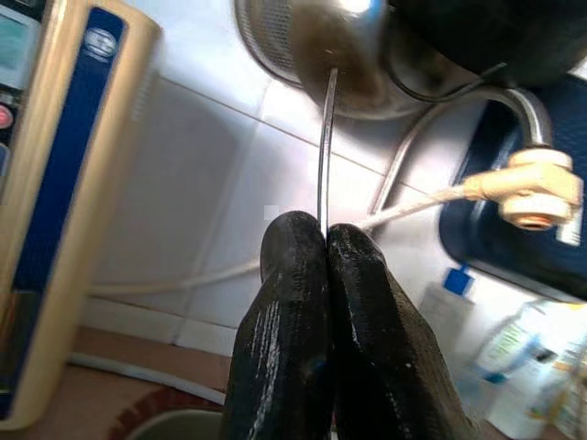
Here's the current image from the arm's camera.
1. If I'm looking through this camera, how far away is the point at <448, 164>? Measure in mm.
492
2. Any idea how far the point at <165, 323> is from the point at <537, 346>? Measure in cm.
51.1
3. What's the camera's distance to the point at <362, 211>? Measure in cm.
46.5
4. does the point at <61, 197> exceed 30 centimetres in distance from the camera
no
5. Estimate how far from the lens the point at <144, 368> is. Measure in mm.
363
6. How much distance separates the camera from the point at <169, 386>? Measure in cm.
36.2
